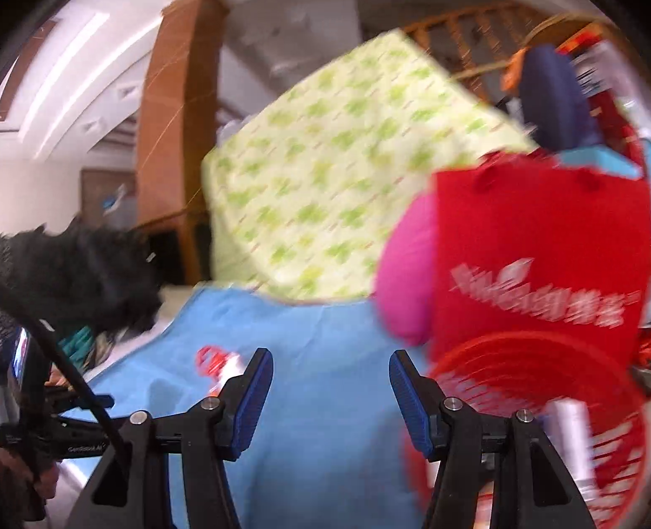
Depth to the spot at (246, 79), please. Don't use digits. two hundred sixty centimetres
Depth to the spot at (244, 478), please. Don't use digits. twenty-one centimetres
Depth to the spot at (536, 199), please. Don't use digits. twenty centimetres
Depth to the spot at (489, 131), please. Don't use digits. fifty-six centimetres
